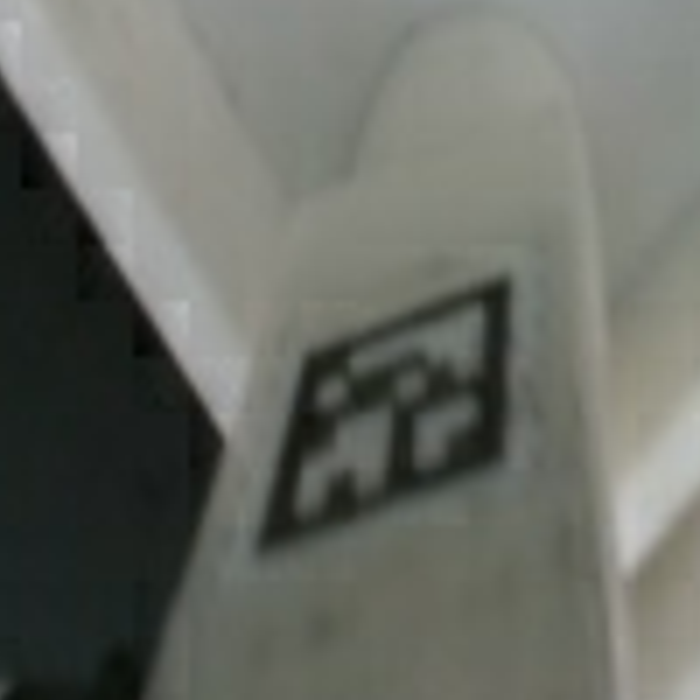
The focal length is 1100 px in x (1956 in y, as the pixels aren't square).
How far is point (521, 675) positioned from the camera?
6.6 centimetres

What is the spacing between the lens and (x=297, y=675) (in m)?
0.073

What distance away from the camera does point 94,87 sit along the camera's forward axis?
0.128 metres

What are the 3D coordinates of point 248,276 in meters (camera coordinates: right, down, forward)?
(-0.012, -0.005, 0.135)

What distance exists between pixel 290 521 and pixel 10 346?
11.2 centimetres

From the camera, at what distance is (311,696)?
0.071m

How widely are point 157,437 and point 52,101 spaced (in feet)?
0.171

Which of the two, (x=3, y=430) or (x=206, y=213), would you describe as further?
(x=3, y=430)

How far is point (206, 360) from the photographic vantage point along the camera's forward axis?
0.428 ft

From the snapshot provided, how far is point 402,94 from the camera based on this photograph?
149mm

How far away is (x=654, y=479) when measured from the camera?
0.444 feet

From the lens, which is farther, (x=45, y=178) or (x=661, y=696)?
(x=45, y=178)

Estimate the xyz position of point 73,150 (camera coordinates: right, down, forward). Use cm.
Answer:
(-3.0, -1.3, 12.8)

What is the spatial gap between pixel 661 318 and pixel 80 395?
8.6 cm

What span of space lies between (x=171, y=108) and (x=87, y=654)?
0.224ft

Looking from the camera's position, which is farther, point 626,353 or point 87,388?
point 87,388

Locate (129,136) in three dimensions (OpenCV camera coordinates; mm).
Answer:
(-24, -14, 129)

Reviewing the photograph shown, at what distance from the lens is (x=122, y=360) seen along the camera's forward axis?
17.1cm

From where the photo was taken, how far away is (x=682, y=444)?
0.438 feet

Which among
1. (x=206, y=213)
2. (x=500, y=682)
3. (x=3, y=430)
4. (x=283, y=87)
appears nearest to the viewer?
(x=500, y=682)

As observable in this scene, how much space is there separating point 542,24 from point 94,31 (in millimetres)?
57

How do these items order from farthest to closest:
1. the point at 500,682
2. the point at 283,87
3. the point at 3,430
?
the point at 3,430 > the point at 283,87 > the point at 500,682
